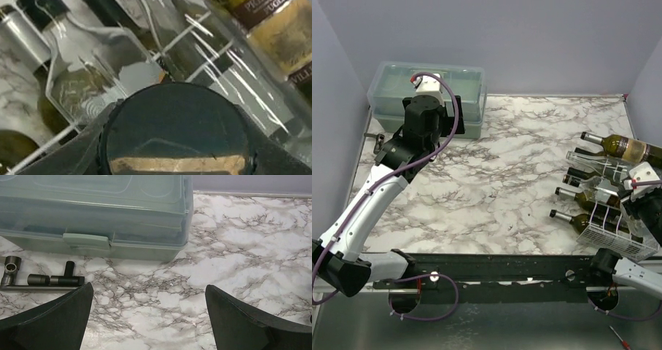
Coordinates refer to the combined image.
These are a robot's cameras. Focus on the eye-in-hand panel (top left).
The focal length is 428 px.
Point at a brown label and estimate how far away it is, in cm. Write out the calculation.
Pixel: (286, 27)
Edges: (274, 14), (311, 60)
Apparent size = √((311 - 274)² + (60 - 14)²) = 59 px
True size ≈ 5.8 cm
Depth = focal length · true size / apparent size = 428 · 5.8 / 59 = 42.1 cm
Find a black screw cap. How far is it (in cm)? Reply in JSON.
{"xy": [176, 162], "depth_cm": 10.0}
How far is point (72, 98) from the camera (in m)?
0.319
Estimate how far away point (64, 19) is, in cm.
32.1
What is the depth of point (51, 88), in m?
0.323
